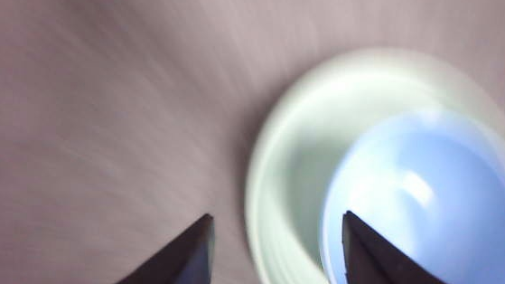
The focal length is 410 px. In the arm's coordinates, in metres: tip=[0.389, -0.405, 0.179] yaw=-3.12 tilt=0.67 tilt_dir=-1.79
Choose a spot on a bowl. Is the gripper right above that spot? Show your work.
Bowl: pixel (426, 216)
Where the gripper would land: (239, 237)
Error right in the image: about 0.131 m
Error up in the image: about 0.014 m
Image right, in the arm's axes = (cos(yaw), sin(yaw)) = (cos(-3.12), sin(-3.12)) = (-1.000, -0.022)
Image up, in the arm's axes = (-sin(yaw), cos(yaw)) = (0.022, -1.000)
Move = error right * image right + error up * image up = 0.131 * (-1.000, -0.022) + 0.014 * (0.022, -1.000) = (-0.131, -0.017) m
Goal = tip + move = (0.389, -0.405) + (-0.131, -0.017) = (0.258, -0.422) m
Length of the move = sqrt((-0.131)^2 + (-0.017)^2) = 0.132 m
Lined up (within 0.02 m)? 0.132 >= 0.02, so no
